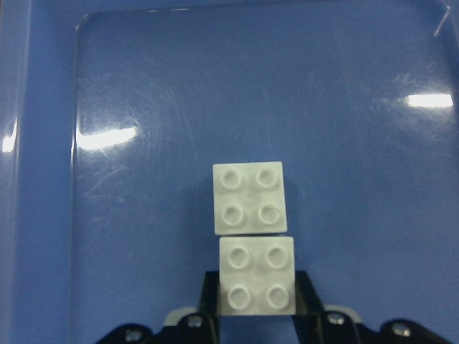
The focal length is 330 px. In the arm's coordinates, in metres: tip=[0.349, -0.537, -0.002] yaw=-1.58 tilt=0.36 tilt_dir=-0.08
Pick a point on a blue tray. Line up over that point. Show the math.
Blue tray: pixel (126, 96)
Going straight down, the gripper lands at: (256, 294)
Offset right in the image ~ -0.067 m
Offset up in the image ~ 0.102 m
Image right, in the arm's axes = (cos(yaw), sin(yaw)) = (cos(-1.58), sin(-1.58)) = (-0.009, -1.000)
Image up, in the arm's axes = (-sin(yaw), cos(yaw)) = (1.000, -0.009)
Move = offset right * image right + offset up * image up = -0.067 * (-0.009, -1.000) + 0.102 * (1.000, -0.009) = (0.103, 0.066) m
Goal = tip + move = (0.349, -0.537) + (0.103, 0.066) = (0.452, -0.471) m
Length of the move = sqrt(0.103**2 + 0.066**2) = 0.122 m
Lined up before moving (within 0.02 m)? 0.122 >= 0.02, so no
